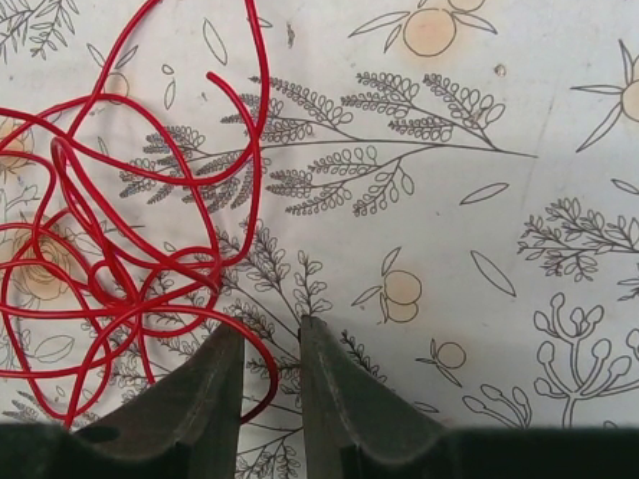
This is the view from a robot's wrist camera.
true distance the surface at (420,137) to the surface at (151,68) (meters)	0.08
the surface at (13,331) camera depth (meters)	0.19
the surface at (205,25) to the surface at (200,279) straight line (meters)	0.07
the surface at (256,249) depth (from camera) (meters)	0.15
measured distance the surface at (13,331) to the surface at (233,251) (meters)	0.10
measured depth of the surface at (205,25) (meters)	0.15
depth to the surface at (233,251) (meters)	0.16
